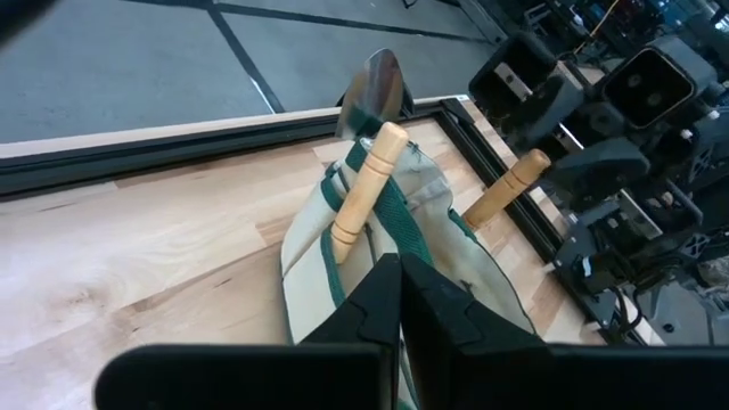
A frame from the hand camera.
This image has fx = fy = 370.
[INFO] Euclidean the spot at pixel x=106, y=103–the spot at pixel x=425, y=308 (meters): 1.64
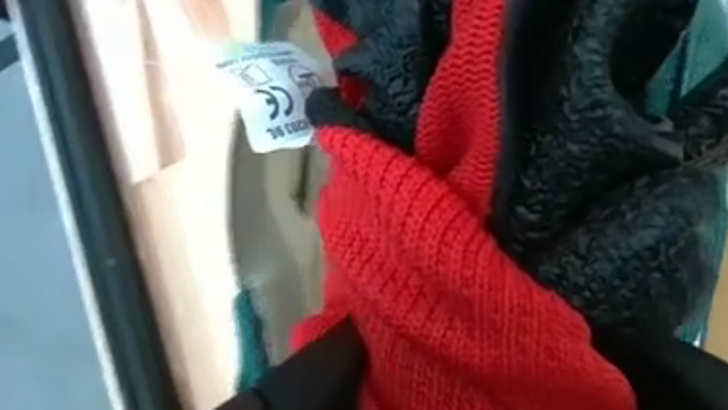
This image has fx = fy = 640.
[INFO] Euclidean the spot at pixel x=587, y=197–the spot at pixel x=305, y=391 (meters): 0.04
